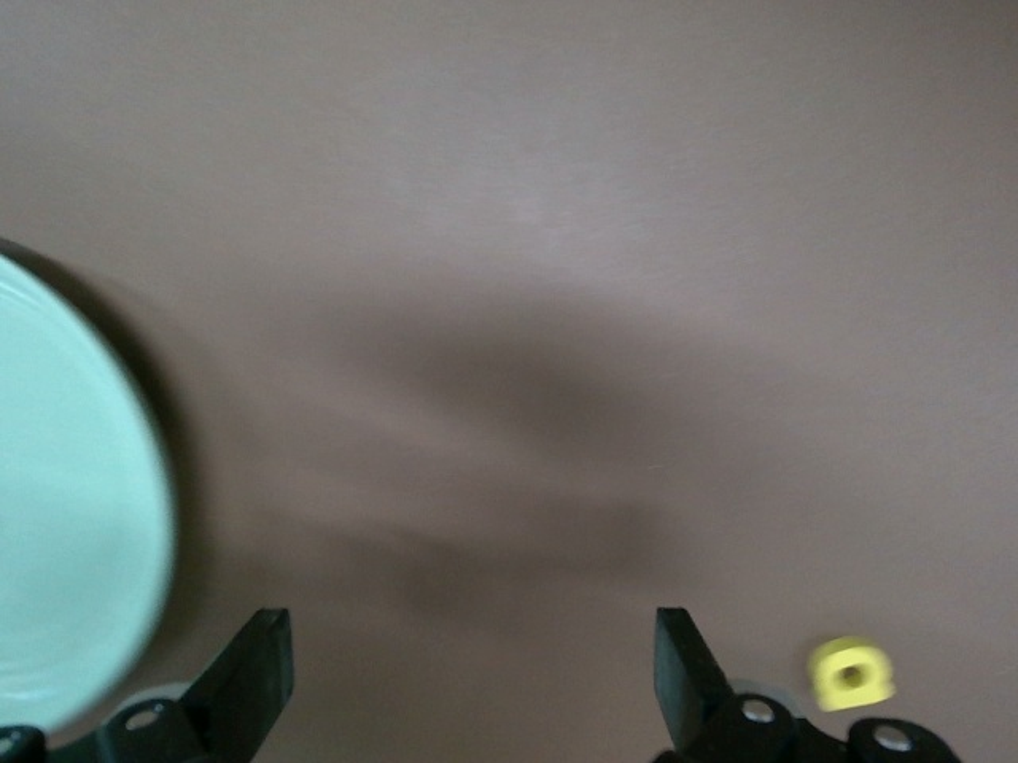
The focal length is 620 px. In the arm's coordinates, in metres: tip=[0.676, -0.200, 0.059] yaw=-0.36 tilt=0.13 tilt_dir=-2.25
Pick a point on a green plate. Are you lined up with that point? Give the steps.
Green plate: at (73, 525)
Spot straight below the gripper: (494, 515)
Error right in the image ≈ -0.159 m
Error up in the image ≈ -0.001 m
Image right, in the arm's axes = (cos(yaw), sin(yaw)) = (cos(-0.36), sin(-0.36)) = (0.936, -0.352)
Image up, in the arm's axes = (-sin(yaw), cos(yaw)) = (0.352, 0.936)
Move = error right × image right + error up × image up = -0.159 × (0.936, -0.352) + (-0.001) × (0.352, 0.936) = (-0.149, 0.055) m
New position = tip + move = (0.676, -0.200) + (-0.149, 0.055) = (0.527, -0.145) m
Length of the move = √((-0.149)² + 0.055²) = 0.159 m
Lined up (within 0.02 m)? 0.159 ≥ 0.02, so no
